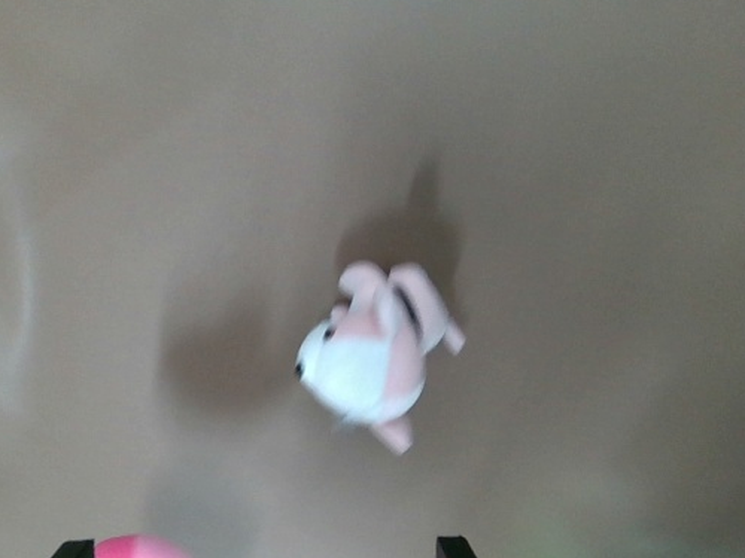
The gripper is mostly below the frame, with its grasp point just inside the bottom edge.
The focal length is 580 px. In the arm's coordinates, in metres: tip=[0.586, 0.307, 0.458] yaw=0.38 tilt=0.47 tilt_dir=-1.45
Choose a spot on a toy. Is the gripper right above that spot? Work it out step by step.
Toy: pixel (358, 365)
Spot straight below the gripper: (347, 142)
Error right in the picture ≈ 0.021 m
Error up in the picture ≈ -0.150 m
Picture right, in the arm's axes = (cos(yaw), sin(yaw)) = (cos(0.38), sin(0.38)) = (0.929, 0.371)
Picture up, in the arm's axes = (-sin(yaw), cos(yaw)) = (-0.371, 0.929)
Move = error right × picture right + error up × picture up = 0.021 × (0.929, 0.371) + (-0.150) × (-0.371, 0.929) = (0.075, -0.132) m
New position = tip + move = (0.586, 0.307) + (0.075, -0.132) = (0.661, 0.175) m
Distance to move = √(0.075² + (-0.132)²) = 0.152 m
Lined up (within 0.02 m)? 0.152 ≥ 0.02, so no
